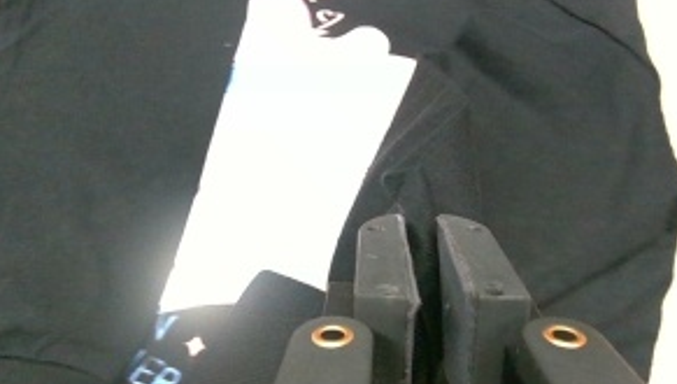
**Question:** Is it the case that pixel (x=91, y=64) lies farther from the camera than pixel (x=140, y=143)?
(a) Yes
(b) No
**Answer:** (a)

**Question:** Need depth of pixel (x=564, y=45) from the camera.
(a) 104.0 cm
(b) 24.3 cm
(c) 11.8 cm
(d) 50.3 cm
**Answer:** (b)

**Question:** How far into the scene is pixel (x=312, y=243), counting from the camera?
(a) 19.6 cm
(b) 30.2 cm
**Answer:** (a)

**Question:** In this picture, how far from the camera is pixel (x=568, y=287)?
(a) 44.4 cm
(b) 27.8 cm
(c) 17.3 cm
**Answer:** (c)

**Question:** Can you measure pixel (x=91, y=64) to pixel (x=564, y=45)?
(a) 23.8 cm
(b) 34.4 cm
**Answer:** (a)

